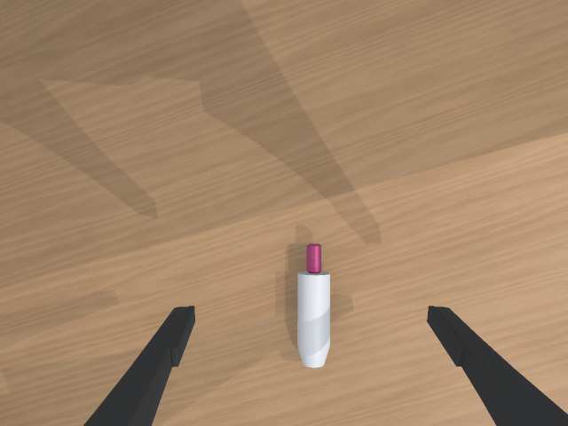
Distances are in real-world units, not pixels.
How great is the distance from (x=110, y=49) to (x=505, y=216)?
0.170 metres

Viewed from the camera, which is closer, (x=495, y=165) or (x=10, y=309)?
(x=495, y=165)

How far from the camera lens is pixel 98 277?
0.573 feet

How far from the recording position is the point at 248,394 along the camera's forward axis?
16.6cm

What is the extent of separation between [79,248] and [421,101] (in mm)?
150

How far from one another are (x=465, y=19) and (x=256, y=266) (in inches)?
4.84

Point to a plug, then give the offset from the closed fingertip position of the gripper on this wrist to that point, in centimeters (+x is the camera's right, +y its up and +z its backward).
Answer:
(313, 310), offset (0.2, -0.4, -2.0)

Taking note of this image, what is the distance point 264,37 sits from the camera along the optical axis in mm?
166

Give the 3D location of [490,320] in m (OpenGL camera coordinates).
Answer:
(0.076, -0.040, -0.154)

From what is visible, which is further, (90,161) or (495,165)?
(90,161)

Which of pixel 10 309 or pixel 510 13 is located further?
pixel 10 309

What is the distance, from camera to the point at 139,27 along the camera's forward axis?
173 mm

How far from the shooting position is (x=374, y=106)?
16.0 cm

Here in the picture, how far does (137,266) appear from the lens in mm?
172

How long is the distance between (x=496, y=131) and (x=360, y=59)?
5.7 centimetres

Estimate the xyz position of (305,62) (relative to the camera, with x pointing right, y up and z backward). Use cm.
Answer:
(0.9, 5.9, -16.4)

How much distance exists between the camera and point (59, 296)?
0.580 ft

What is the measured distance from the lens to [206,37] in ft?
0.557
